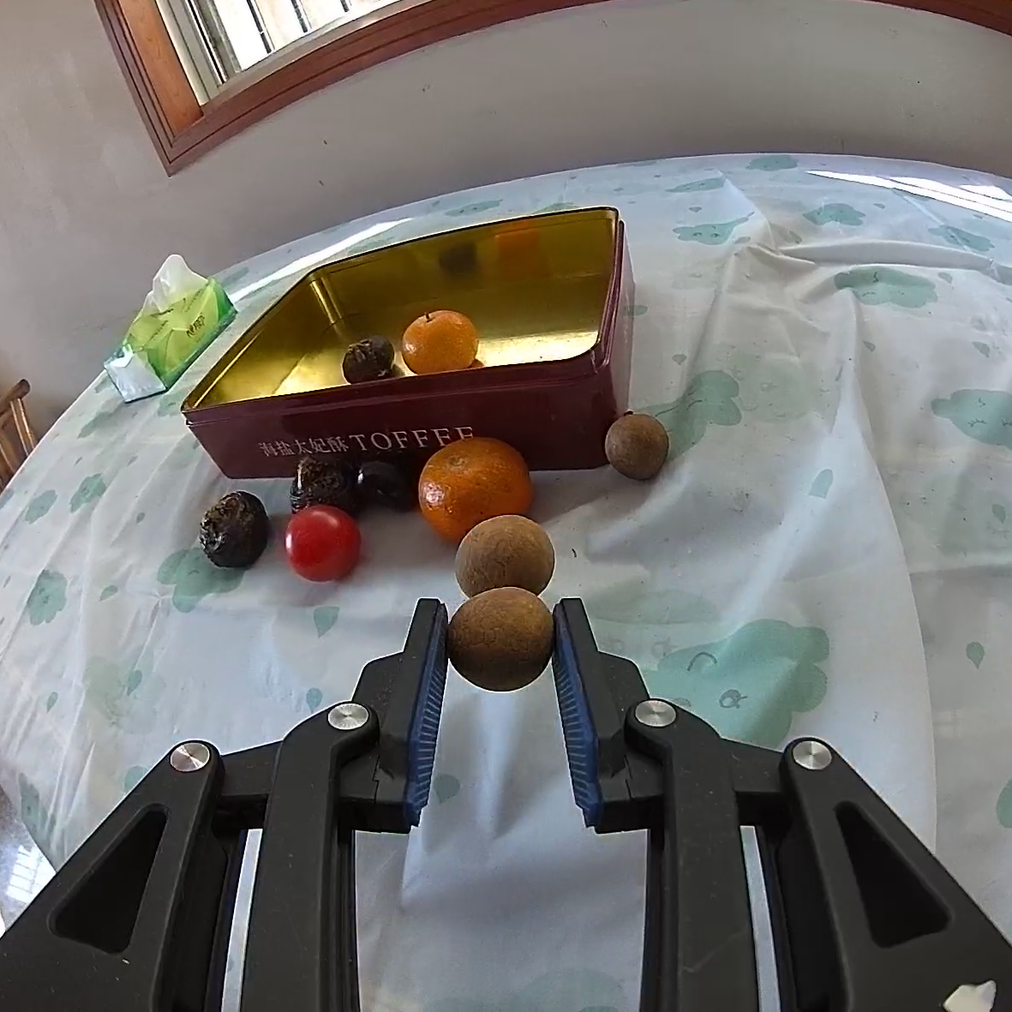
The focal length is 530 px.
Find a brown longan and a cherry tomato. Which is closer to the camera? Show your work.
Brown longan: pixel (500, 639), depth: about 10.4 cm
Cherry tomato: pixel (323, 541), depth: about 19.4 cm
Compare the depths: 10.4 < 19.4
Closer: brown longan
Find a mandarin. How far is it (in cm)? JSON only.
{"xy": [474, 488], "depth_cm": 18.1}
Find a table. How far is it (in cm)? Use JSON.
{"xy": [928, 498], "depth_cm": 14.7}
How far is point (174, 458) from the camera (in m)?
0.327
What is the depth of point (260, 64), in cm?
68.4
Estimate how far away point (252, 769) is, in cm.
6.8
